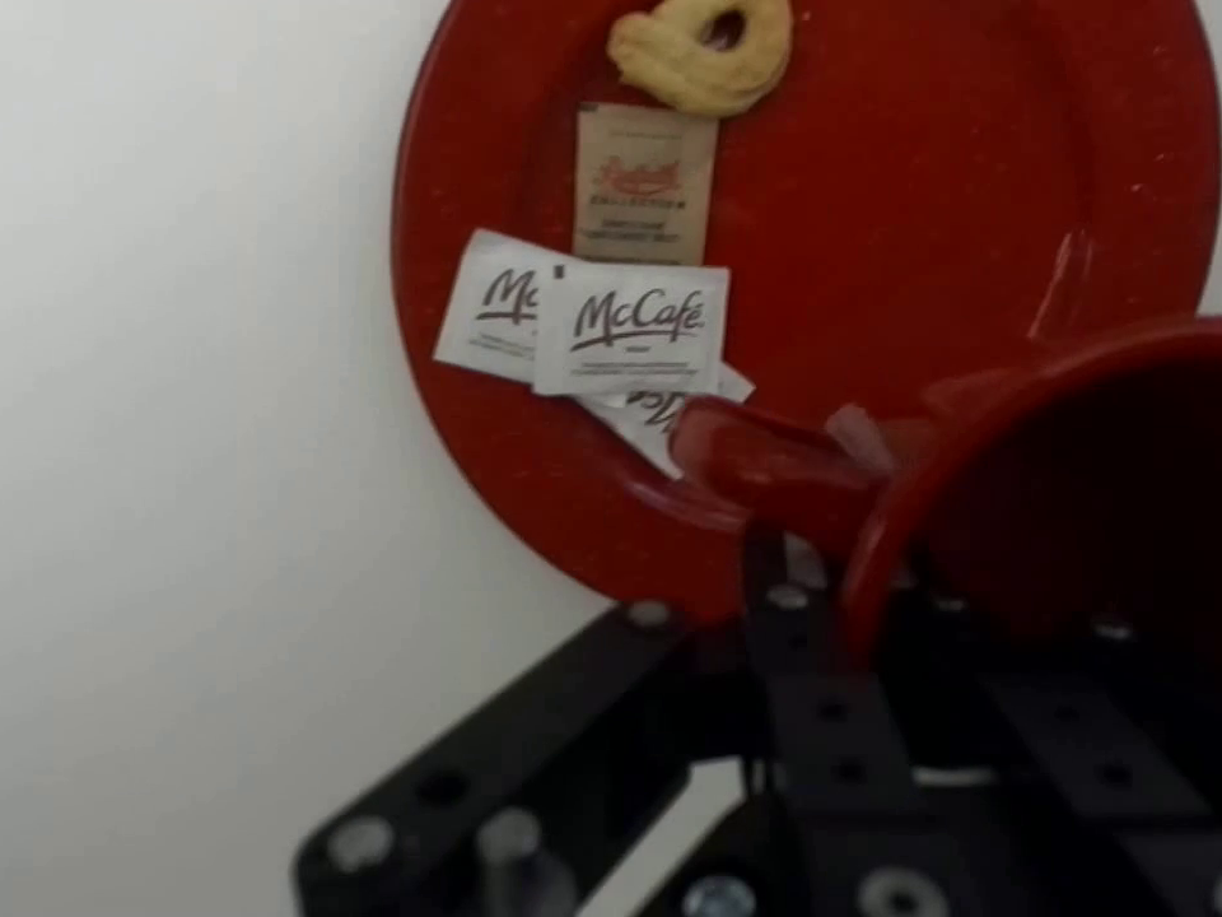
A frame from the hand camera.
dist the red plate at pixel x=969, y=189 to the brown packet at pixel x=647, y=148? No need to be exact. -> Measured point to point, the red plate at pixel x=969, y=189 and the brown packet at pixel x=647, y=148 are 11 cm apart.
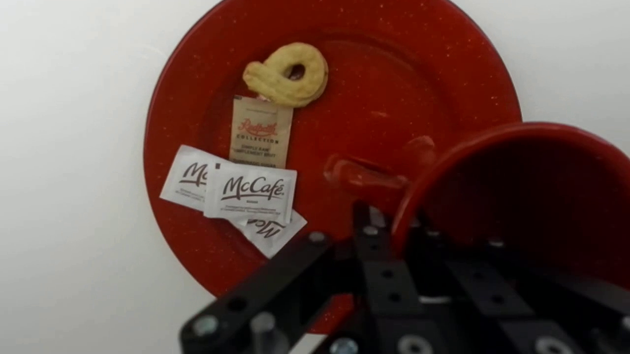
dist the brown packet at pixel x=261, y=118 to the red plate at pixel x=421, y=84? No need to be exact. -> Measured point to point, the brown packet at pixel x=261, y=118 and the red plate at pixel x=421, y=84 are 11 cm apart.
